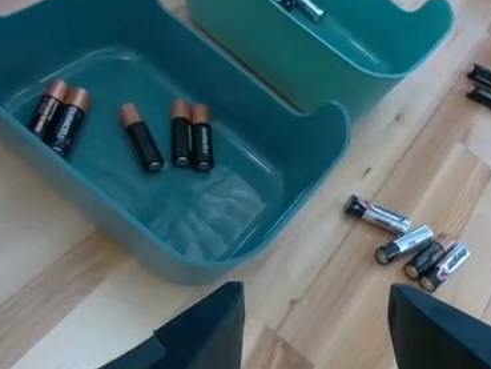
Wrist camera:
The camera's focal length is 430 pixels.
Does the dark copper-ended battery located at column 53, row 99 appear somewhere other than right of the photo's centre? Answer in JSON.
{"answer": "yes"}
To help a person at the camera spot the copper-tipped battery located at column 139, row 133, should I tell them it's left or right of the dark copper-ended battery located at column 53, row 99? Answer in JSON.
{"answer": "right"}
